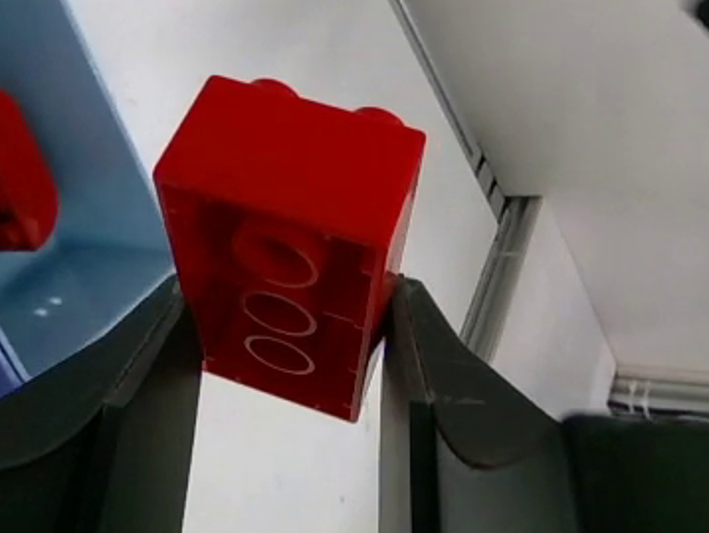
How far into the scene is the spot at 242,171, counting from the camera? Tell me briefly.
The spot at 242,171 is at a depth of 9.9 centimetres.

What depth would a depth sensor at the camera report for the spot at 533,357? Use a full sentence.
In this image, the depth of the spot at 533,357 is roughly 70.2 centimetres.

Depth reading at the spot at 504,325? Use a full sentence.
Along the camera's viewing axis, the spot at 504,325 is 64.9 centimetres out.

Which of the spot at 482,369 or the spot at 638,224 is the shorter distance from the camera? Use a full sentence.
In this photo, of the spot at 482,369 and the spot at 638,224, the one closer to the camera is the spot at 482,369.

What is the depth value of the spot at 595,383? Use a full sentence.
The camera sees the spot at 595,383 at a depth of 84.0 centimetres.

the depth at the spot at 591,240? Tell me briefly.
The spot at 591,240 sits 74.0 centimetres from the camera.

Distance between the spot at 595,383 and the spot at 638,224 please
Use a full sentence.
The Euclidean distance from the spot at 595,383 to the spot at 638,224 measures 21.1 centimetres.

